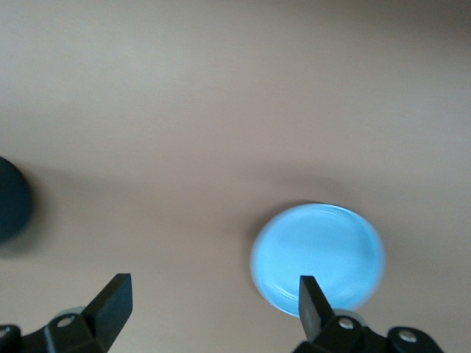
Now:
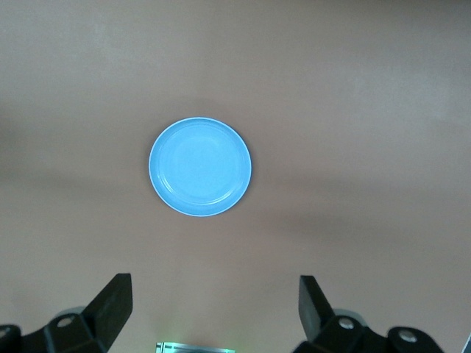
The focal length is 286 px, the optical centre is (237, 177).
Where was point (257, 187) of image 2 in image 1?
[379, 284]
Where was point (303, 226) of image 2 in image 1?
[433, 334]
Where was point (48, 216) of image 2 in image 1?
hidden
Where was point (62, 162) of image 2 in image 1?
[144, 245]
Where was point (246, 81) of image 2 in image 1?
[380, 161]
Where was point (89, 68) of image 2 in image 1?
[188, 140]
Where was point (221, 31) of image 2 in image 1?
[355, 101]
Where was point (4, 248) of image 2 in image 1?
hidden
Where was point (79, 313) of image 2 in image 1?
on the gripper
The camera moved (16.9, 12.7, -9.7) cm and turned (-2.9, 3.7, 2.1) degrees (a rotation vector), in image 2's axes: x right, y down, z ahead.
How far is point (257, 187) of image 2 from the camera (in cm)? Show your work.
Same point in image 1: (379, 284)
Lens distortion: small
Corrected for the turn = (379, 284) rotated by (2.9, -3.7, -2.1) degrees = (358, 260)
Shift in x = 358 − 257 = 101 px
Pixels from centre = 358 − 237 = 121 px
Depth = (focal length × move right − pixels from centre × move ahead) / shift = (286 × 16.9 − 121 × (-9.7)) / 101 = (4833.4 − (-1173.7)) / 101 = 6007.1 / 101 = 59.5 cm
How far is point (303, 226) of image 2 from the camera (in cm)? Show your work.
Same point in image 1: (433, 334)
Lens distortion: small
Corrected for the turn = (433, 334) rotated by (2.9, -3.7, -2.1) degrees = (408, 303)
Shift in x = 408 − 303 = 105 px
Pixels from centre = 408 − 237 = 171 px
Depth = (focal length × move right − pixels from centre × move ahead) / shift = (286 × 16.9 − 171 × (-9.7)) / 105 = (4833.4 − (-1658.7)) / 105 = 6492.1 / 105 = 61.8 cm
